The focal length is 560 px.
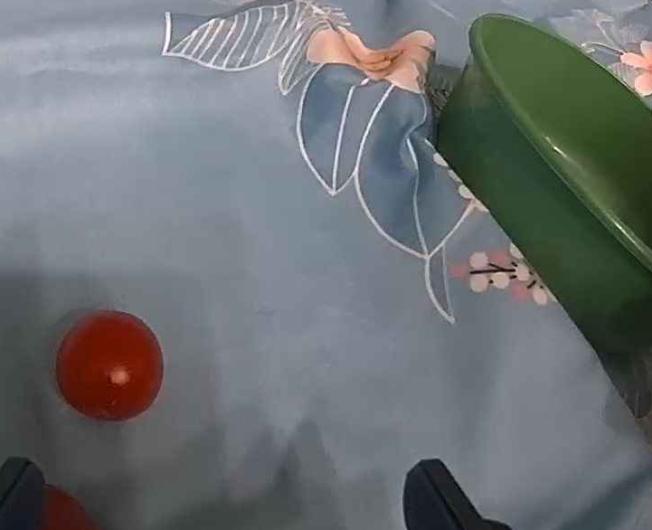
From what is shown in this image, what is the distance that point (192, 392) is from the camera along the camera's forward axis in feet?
0.551

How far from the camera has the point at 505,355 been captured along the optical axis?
0.210m

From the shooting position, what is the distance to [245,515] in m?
0.151

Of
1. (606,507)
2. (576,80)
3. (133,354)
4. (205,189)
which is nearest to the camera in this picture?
(133,354)

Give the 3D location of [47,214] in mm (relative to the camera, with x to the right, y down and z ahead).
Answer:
(-101, -20, 184)

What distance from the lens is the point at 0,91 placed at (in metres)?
0.188

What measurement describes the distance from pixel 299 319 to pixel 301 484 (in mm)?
62

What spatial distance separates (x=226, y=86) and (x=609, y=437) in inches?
9.08

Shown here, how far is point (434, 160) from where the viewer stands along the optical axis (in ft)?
0.802

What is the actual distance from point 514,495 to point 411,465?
0.044 m

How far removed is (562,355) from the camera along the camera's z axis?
209mm

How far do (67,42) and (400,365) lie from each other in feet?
0.623

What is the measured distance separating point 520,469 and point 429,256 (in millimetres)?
96

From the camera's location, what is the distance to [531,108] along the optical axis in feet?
1.153

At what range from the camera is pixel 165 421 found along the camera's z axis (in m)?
0.159

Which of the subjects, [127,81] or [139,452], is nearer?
[139,452]

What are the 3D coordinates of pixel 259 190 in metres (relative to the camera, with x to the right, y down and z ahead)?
(-0.028, -0.032, 0.235)

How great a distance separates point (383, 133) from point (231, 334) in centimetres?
12.6

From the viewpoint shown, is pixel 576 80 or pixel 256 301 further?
pixel 576 80

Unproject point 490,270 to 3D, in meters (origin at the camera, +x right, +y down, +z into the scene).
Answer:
(0.068, 0.001, 0.222)

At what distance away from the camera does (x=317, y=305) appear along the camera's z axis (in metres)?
0.210

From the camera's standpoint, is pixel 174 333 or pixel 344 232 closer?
pixel 174 333

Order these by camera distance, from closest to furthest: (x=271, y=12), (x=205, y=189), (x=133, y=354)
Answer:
(x=133, y=354)
(x=205, y=189)
(x=271, y=12)
